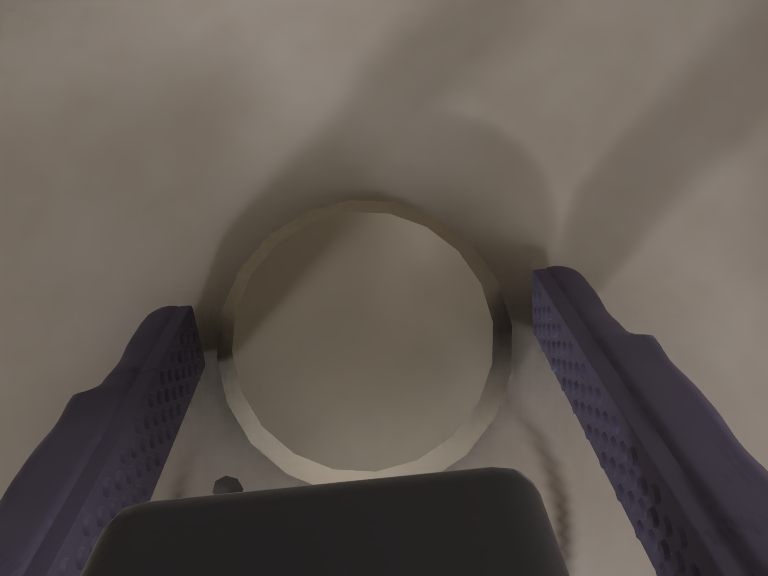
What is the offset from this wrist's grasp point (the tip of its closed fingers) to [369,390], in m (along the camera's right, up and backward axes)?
(0.001, -0.016, 0.013)

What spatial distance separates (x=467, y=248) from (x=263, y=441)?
0.066 meters

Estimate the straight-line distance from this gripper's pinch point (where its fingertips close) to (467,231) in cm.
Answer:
3.6

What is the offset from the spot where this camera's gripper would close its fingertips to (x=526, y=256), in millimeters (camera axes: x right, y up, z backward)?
(41, 15, -9)

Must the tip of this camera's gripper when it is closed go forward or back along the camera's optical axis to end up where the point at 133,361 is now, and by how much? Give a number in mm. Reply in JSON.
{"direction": "back", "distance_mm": 29}

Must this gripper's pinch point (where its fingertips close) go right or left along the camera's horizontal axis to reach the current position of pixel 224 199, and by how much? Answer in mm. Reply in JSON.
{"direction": "left", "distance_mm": 38}

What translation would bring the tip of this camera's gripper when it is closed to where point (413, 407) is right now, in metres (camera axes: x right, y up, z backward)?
(0.011, -0.019, 0.014)

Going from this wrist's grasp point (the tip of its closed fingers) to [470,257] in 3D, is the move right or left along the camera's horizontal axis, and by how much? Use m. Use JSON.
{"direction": "right", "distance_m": 0.025}

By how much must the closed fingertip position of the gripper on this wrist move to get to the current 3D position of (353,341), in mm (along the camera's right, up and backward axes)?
(-2, -5, 10)

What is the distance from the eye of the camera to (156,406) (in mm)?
134

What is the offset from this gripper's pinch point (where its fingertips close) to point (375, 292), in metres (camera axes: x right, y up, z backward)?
(0.003, 0.006, 0.008)

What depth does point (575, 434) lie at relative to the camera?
0.168 m

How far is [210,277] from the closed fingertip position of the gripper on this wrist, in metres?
0.043

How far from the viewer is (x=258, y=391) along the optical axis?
0.156m

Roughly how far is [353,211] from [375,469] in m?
0.060

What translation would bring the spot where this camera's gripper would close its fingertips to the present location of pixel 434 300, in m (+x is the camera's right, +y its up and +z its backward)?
(0.016, 0.004, 0.009)

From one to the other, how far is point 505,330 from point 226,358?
0.065 meters

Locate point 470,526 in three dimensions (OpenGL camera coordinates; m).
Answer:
(0.006, -0.015, -0.044)

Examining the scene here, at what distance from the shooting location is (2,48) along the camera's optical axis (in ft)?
0.635

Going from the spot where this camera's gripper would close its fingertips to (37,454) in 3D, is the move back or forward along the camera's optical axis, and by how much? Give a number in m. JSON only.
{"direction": "back", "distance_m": 0.056}
